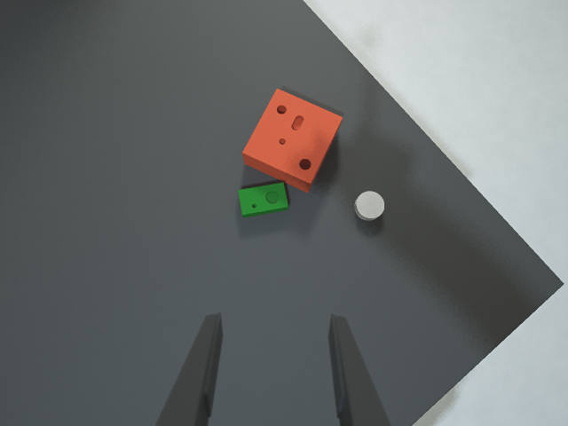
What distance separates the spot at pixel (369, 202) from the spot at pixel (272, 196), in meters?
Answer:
Around 0.129 metres
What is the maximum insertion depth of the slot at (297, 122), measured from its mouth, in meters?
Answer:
Around 0.009 metres
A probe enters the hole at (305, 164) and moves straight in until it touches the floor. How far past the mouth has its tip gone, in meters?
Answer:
Around 0.019 metres
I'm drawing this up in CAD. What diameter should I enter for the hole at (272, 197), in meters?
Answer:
Around 0.017 metres
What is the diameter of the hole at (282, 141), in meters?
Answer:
Around 0.009 metres
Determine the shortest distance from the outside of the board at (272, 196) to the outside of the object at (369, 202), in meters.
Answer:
Around 0.090 metres
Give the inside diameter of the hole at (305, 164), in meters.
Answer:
Around 0.015 metres
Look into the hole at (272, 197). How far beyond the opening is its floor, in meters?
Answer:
Around 0.004 metres
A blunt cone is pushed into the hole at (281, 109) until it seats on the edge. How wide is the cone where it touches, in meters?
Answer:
Around 0.013 metres
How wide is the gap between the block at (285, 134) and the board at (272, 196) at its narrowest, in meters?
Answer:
Around 0.006 metres
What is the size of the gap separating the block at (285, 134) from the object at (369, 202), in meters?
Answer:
Around 0.063 metres
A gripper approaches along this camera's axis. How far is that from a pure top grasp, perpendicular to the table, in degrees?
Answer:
Around 14°
